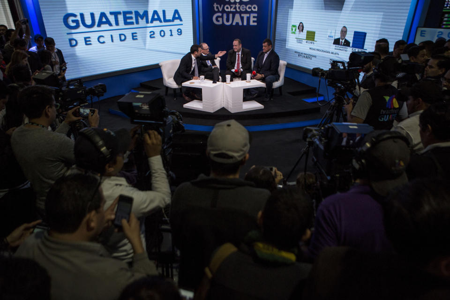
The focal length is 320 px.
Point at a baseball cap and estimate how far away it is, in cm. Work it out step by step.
Position in the image: (386, 160)
Endpoints: (386, 131), (387, 194)
Apparent span = √((387 − 386)² + (194 − 131)²) = 63 px
True span ≈ 24.6 cm
Distance = focal length × true span ÷ apparent span = 320 × 24.6 ÷ 63 = 125.0 cm
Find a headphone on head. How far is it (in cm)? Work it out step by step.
Position in the image: (367, 147)
Endpoints: (352, 169), (396, 131)
Apparent span = √((396 − 352)² + (169 − 131)²) = 58 px
True span ≈ 23.6 cm
Distance = focal length × true span ÷ apparent span = 320 × 23.6 ÷ 58 = 130.2 cm
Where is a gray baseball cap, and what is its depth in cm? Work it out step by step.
Position in the image: (228, 142)
Endpoints: (213, 160), (242, 125)
Apparent span = √((242 − 213)² + (160 − 125)²) = 45 px
True span ≈ 17.9 cm
Distance = focal length × true span ÷ apparent span = 320 × 17.9 ÷ 45 = 127.3 cm
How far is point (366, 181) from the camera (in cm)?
128.3
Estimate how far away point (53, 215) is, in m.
1.00
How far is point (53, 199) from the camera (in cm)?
101.5
